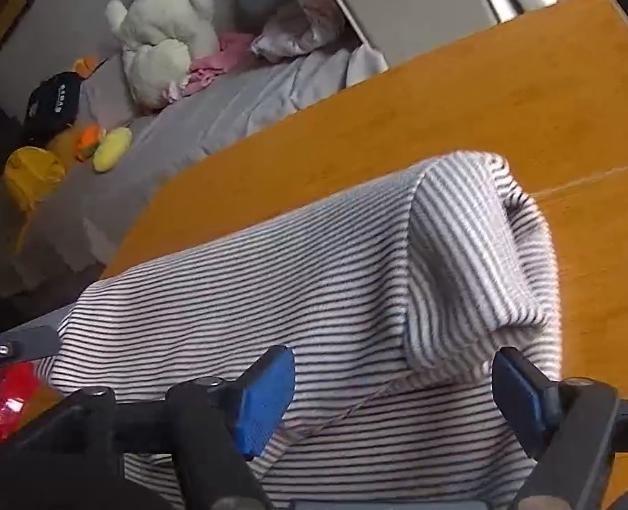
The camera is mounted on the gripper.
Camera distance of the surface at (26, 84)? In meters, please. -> roughly 2.386 m
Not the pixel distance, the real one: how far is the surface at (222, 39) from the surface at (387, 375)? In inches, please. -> roughly 60.0 in
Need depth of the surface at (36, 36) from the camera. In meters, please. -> roughly 2.147 m
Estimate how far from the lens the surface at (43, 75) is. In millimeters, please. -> roughly 2304 mm
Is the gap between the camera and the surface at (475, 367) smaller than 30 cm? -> yes
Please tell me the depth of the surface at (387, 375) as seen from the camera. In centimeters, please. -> roughly 16.8 cm
